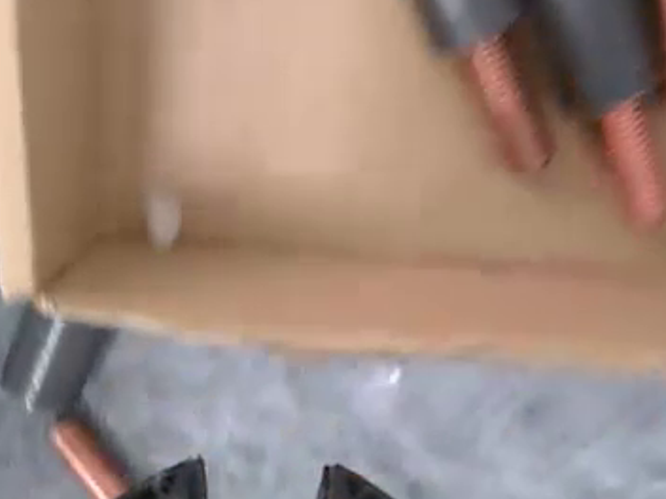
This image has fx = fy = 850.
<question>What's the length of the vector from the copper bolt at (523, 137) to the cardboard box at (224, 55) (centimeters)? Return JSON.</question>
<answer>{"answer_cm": 6.1}</answer>
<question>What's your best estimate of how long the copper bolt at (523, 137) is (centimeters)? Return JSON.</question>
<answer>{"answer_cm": 2.7}</answer>
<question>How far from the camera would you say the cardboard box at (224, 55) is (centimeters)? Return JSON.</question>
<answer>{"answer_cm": 17.2}</answer>
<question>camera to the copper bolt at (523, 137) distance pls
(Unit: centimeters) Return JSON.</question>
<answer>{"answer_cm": 16.4}</answer>
